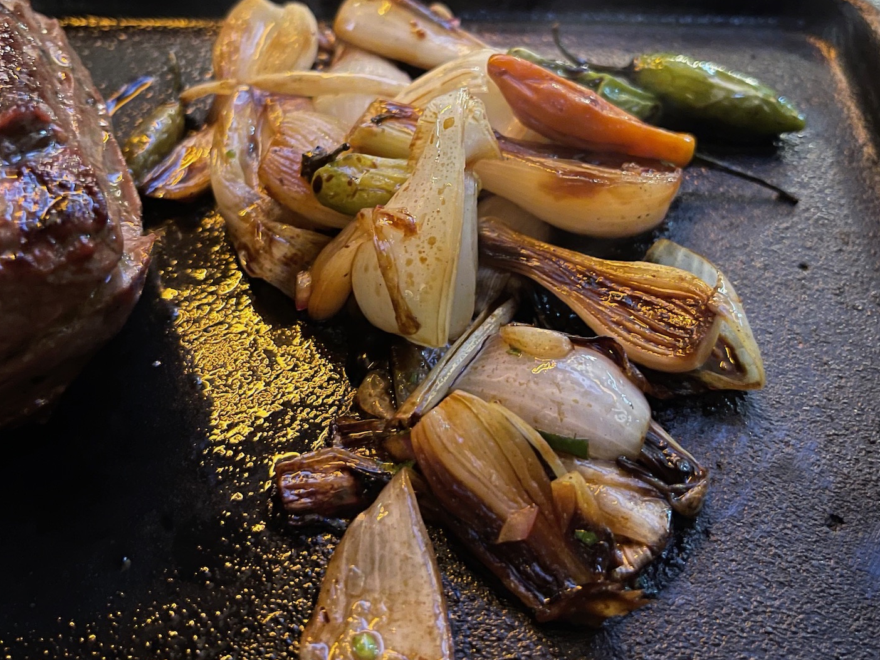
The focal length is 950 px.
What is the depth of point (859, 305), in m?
0.177
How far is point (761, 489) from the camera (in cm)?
15.4
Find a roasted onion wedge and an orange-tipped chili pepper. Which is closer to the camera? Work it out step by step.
Roasted onion wedge: pixel (427, 230), depth ≈ 15.5 cm
Orange-tipped chili pepper: pixel (581, 114), depth ≈ 17.6 cm
Comparison: 15.5 < 17.6
Answer: roasted onion wedge
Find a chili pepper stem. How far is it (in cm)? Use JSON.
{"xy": [743, 175], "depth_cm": 19.7}
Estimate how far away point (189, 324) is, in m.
0.176
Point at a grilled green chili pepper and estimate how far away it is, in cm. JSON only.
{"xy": [715, 96], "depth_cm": 19.9}
